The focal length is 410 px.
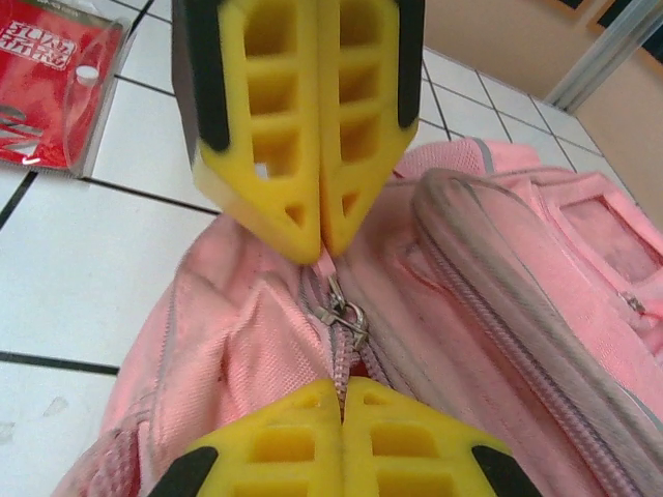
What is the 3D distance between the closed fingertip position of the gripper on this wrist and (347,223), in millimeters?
43

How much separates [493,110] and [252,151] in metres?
0.517

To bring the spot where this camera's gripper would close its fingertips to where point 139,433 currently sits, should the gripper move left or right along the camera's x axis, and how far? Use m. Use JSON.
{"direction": "left", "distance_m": 0.054}

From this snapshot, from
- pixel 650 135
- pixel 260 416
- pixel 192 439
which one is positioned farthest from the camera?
pixel 650 135

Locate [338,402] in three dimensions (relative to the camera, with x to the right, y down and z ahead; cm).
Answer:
(0.1, 2.9, 7.9)

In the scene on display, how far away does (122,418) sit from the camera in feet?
0.390

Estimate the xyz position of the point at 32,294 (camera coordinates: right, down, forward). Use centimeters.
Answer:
(-12.7, 1.8, 17.2)

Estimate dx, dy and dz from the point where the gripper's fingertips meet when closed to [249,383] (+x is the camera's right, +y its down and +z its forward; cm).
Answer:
(-2.3, -0.1, 1.1)

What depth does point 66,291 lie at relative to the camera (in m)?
0.178

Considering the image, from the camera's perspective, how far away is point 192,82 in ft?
0.256

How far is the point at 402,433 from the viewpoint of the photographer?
0.071m

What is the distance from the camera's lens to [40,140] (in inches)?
8.34

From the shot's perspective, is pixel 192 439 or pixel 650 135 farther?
pixel 650 135

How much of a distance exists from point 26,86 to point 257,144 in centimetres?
21.9

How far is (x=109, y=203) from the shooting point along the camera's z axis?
0.214m

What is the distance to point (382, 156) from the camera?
0.330 feet

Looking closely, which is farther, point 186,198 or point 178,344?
point 186,198

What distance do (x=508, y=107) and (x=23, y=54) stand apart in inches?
20.81

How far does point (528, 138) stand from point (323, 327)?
0.511 meters

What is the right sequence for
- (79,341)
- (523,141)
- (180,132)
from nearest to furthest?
(79,341) → (180,132) → (523,141)

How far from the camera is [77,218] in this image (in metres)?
0.201

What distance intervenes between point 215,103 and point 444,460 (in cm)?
7.5

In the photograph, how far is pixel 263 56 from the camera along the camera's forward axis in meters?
0.090

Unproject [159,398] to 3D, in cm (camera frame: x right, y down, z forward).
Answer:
(-4.3, 3.7, 10.3)

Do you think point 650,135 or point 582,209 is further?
point 650,135

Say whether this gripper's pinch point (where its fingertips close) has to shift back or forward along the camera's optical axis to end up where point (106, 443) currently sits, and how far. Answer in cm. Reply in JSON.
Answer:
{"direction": "forward", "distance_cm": 2.1}

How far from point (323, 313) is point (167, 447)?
4.8 cm
